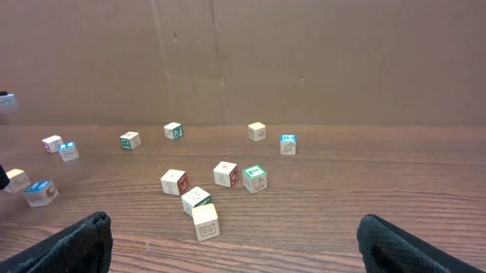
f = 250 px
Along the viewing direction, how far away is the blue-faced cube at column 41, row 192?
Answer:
39.2 centimetres
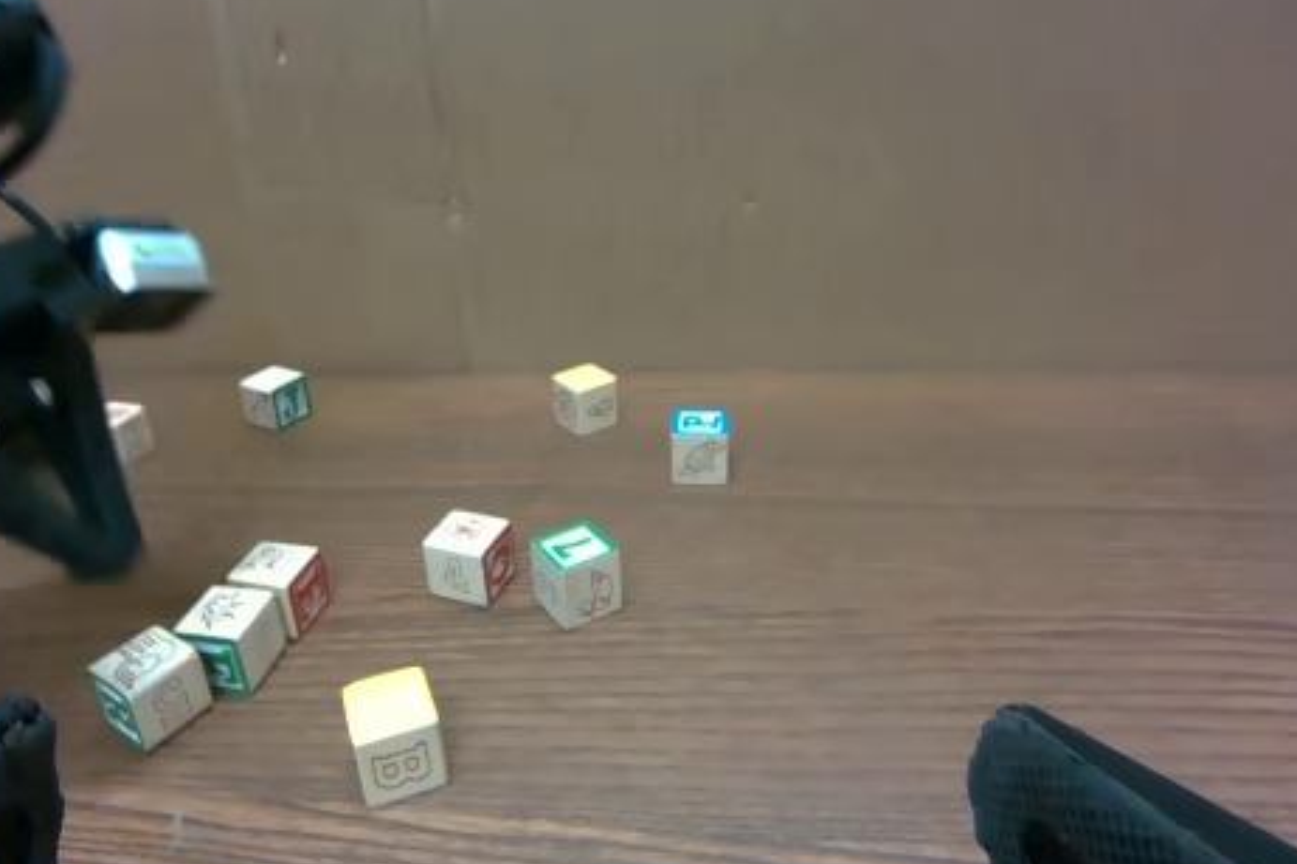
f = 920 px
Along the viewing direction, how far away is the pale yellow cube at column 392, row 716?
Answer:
31.1 centimetres
